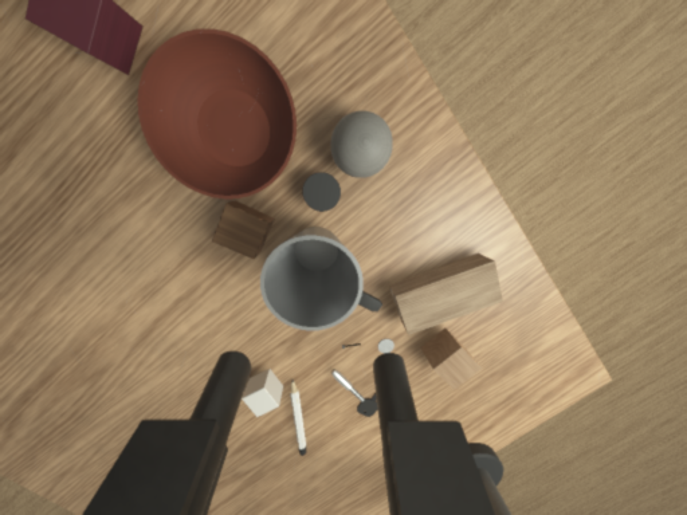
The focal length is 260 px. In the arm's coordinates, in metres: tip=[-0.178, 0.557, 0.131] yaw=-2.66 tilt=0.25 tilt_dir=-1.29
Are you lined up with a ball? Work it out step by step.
Ball: at (361, 144)
Where the gripper would land: (320, 249)
Gap right in the image ≈ 0.034 m
Gap up in the image ≈ 0.103 m
Image right, in the arm's axes = (cos(yaw), sin(yaw)) = (cos(-2.66), sin(-2.66)) = (-0.886, -0.463)
Image up, in the arm's axes = (-sin(yaw), cos(yaw)) = (0.463, -0.886)
Move = gap right · image right + gap up · image up = 0.034 · (-0.886, -0.463) + 0.103 · (0.463, -0.886) = (0.018, -0.107) m
Goal = tip + move = (-0.178, 0.557) + (0.018, -0.107) = (-0.160, 0.450) m
Distance to move = √(0.018² + (-0.107)²) = 0.109 m
Lined up (within 0.02 m)? 0.109 ≥ 0.02, so no
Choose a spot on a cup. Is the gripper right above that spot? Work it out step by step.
Cup: at (311, 280)
Where the gripper would land: (320, 249)
Gap right in the image ≈ -0.008 m
Gap up in the image ≈ -0.028 m
Image right, in the arm's axes = (cos(yaw), sin(yaw)) = (cos(-2.66), sin(-2.66)) = (-0.886, -0.463)
Image up, in the arm's axes = (-sin(yaw), cos(yaw)) = (0.463, -0.886)
Move = gap right · image right + gap up · image up = -0.008 · (-0.886, -0.463) + (-0.028) · (0.463, -0.886) = (-0.006, 0.029) m
Goal = tip + move = (-0.178, 0.557) + (-0.006, 0.029) = (-0.184, 0.586) m
Distance to move = √((-0.006)² + 0.029²) = 0.030 m
Lined up (within 0.02 m)? 0.030 ≥ 0.02, so no
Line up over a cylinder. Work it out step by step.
Cylinder: at (321, 192)
Where the gripper would land: (320, 249)
Gap right in the image ≈ 0.001 m
Gap up in the image ≈ 0.063 m
Image right, in the arm's axes = (cos(yaw), sin(yaw)) = (cos(-2.66), sin(-2.66)) = (-0.886, -0.463)
Image up, in the arm's axes = (-sin(yaw), cos(yaw)) = (0.463, -0.886)
Move = gap right · image right + gap up · image up = 0.001 · (-0.886, -0.463) + 0.063 · (0.463, -0.886) = (0.028, -0.056) m
Goal = tip + move = (-0.178, 0.557) + (0.028, -0.056) = (-0.150, 0.501) m
Distance to move = √(0.028² + (-0.056)²) = 0.063 m
Lined up to begin with (within 0.02 m)? 0.063 ≥ 0.02, so no
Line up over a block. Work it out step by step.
Block: at (243, 230)
Where the gripper would land: (320, 249)
Gap right in the image ≈ -0.073 m
Gap up in the image ≈ 0.026 m
Image right, in the arm's axes = (cos(yaw), sin(yaw)) = (cos(-2.66), sin(-2.66)) = (-0.886, -0.463)
Image up, in the arm's axes = (-sin(yaw), cos(yaw)) = (0.463, -0.886)
Move = gap right · image right + gap up · image up = -0.073 · (-0.886, -0.463) + 0.026 · (0.463, -0.886) = (0.077, 0.011) m
Goal = tip + move = (-0.178, 0.557) + (0.077, 0.011) = (-0.101, 0.568) m
Distance to move = √(0.077² + 0.011²) = 0.078 m
Lined up to begin with (within 0.02 m)? 0.078 ≥ 0.02, so no
